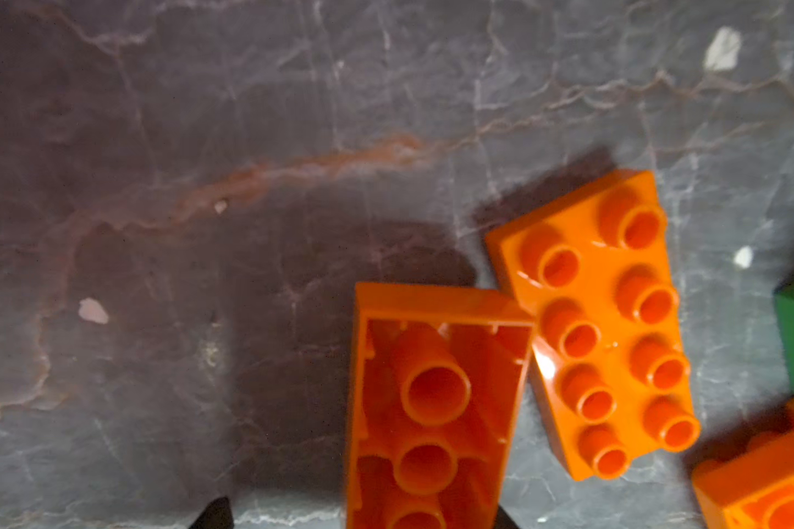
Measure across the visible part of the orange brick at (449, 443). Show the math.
True size ≈ 3.2 cm
Opposite edges: (347, 437), (509, 448)
Size in pixels = √((509 − 347)² + (448 − 437)²) = 162 px
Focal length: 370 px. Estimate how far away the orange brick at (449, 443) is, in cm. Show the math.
Depth = focal length × true size / size in pixels = 370 × 3.2 / 162 = 7.3 cm
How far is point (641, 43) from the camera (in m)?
0.074
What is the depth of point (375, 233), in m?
0.083
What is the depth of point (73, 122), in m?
0.074
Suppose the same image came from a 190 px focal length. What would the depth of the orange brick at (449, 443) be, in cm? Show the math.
Depth = focal length × true size / size in pixels = 190 × 3.2 / 162 = 3.8 cm
